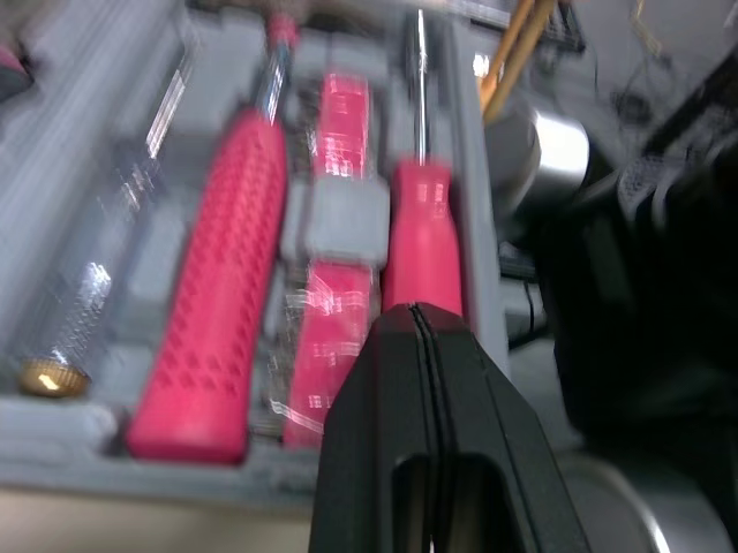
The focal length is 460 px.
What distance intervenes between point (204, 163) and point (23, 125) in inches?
1.82

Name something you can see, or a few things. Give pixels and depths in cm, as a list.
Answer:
- pink screwdriver [423,230]: 13.0 cm

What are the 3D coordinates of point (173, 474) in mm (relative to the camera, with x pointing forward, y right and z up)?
(86, -38, -38)

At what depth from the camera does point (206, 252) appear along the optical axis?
0.365 ft

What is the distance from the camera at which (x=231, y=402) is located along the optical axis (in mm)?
96

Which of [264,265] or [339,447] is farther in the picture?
[264,265]

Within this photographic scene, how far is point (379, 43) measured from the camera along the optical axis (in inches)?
7.39

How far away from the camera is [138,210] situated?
129 millimetres

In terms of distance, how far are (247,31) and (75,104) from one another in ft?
0.237

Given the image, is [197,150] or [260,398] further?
[197,150]

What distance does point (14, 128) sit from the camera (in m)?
0.118

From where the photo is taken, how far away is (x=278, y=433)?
0.098 m

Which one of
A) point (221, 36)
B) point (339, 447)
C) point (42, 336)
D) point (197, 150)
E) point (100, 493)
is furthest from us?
point (221, 36)

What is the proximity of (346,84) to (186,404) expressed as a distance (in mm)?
121

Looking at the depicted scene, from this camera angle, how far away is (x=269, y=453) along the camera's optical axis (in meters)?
0.092

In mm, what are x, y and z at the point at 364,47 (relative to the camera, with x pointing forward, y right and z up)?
(183, -3, 93)

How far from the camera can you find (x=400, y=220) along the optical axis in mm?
133

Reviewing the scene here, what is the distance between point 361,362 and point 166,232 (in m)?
0.080
